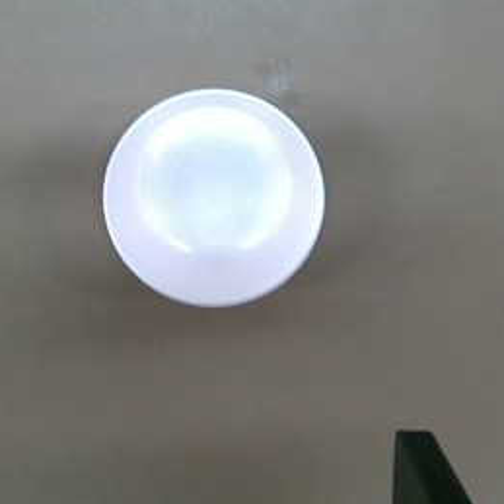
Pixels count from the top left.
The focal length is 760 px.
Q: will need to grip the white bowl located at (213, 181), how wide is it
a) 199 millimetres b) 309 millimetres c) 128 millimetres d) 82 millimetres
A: c)
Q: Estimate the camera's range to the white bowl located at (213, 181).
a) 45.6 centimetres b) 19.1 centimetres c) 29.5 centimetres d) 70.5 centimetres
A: a)
